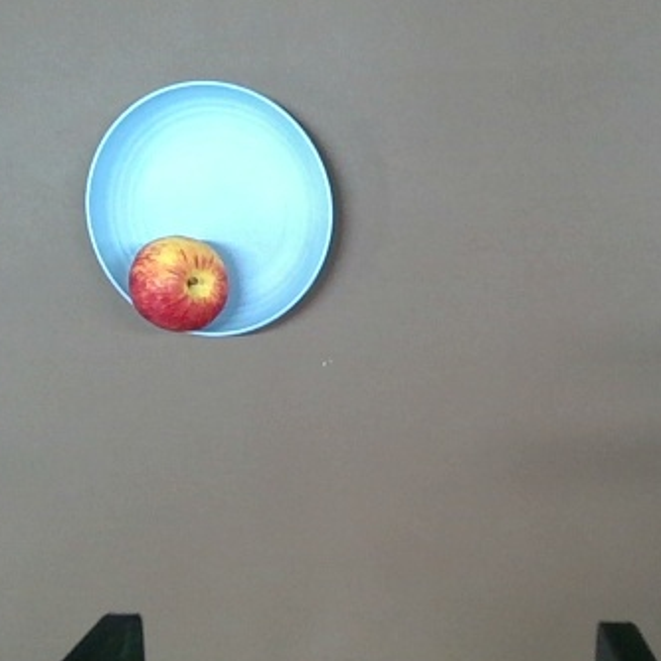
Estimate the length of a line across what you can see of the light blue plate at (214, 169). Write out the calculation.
Actual size ≈ 20.0 cm
Edge pixels: (98, 150), (324, 260)
Size in pixels = sqrt((324 - 98)^2 + (260 - 150)^2) = 251 px
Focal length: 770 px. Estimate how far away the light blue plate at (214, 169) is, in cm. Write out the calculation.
Depth = focal length * actual size / size in pixels = 770 * 20.0 / 251 = 61.4 cm
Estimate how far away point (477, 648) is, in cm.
69.8
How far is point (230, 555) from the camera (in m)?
0.688
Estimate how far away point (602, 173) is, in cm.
61.8
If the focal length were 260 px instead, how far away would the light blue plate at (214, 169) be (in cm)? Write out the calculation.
Depth = focal length * actual size / size in pixels = 260 * 20.0 / 251 = 20.7 cm
